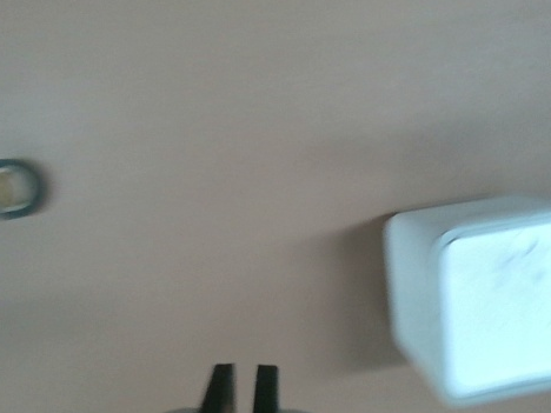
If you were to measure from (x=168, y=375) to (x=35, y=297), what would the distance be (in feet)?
0.484

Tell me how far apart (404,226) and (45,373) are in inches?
14.52

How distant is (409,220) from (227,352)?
0.713ft

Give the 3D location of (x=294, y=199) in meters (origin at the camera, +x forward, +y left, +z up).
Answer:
(0.436, -0.018, 0.006)

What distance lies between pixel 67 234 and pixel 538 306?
0.403m

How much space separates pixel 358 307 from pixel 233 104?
233 millimetres

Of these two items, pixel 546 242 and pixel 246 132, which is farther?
pixel 246 132

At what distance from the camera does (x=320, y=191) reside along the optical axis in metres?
0.438

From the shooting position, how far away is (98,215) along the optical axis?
0.417 m

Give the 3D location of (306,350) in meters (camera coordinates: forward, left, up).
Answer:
(0.457, -0.032, -0.147)

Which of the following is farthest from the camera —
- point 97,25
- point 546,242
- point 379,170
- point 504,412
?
point 504,412

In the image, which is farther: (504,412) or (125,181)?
(504,412)

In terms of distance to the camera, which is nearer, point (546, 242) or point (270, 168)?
point (546, 242)

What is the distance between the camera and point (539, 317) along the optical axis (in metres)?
0.345

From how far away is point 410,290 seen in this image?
15.35 inches

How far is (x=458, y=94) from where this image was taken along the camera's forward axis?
1.446 feet

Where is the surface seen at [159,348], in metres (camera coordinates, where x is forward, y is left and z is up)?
(0.439, 0.114, -0.141)

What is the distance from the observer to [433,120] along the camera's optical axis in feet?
1.449

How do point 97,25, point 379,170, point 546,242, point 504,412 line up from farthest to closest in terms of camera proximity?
point 504,412 → point 379,170 → point 97,25 → point 546,242

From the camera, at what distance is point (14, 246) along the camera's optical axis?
412mm

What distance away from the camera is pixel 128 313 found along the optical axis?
432mm

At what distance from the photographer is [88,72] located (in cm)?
40.2

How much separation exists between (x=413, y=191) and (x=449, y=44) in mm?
139
